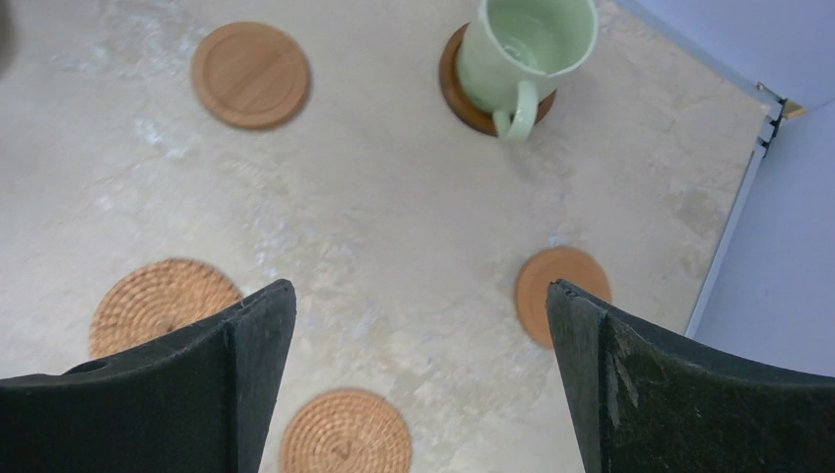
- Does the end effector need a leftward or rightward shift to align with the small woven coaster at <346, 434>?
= left
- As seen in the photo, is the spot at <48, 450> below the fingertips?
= yes
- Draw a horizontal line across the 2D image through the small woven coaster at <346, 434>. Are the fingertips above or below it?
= above
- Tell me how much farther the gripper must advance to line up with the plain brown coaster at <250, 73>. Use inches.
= 9.5
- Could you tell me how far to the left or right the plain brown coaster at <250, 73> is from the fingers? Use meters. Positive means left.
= +0.140
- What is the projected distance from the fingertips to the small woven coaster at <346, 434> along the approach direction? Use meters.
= 0.008
